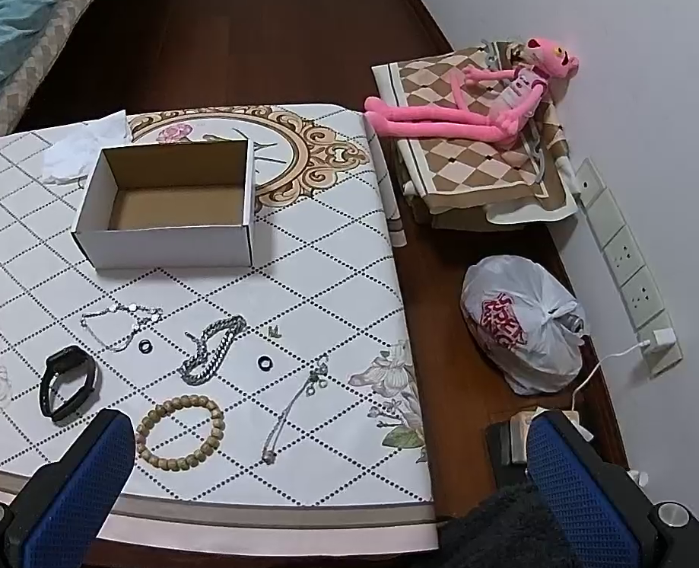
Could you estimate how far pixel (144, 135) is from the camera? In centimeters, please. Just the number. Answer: 57.2
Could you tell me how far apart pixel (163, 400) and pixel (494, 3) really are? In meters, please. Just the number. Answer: 1.255
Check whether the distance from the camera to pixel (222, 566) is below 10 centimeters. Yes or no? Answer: no
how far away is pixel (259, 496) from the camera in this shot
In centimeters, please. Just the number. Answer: 37.1
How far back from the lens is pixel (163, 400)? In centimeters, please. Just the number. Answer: 40.2
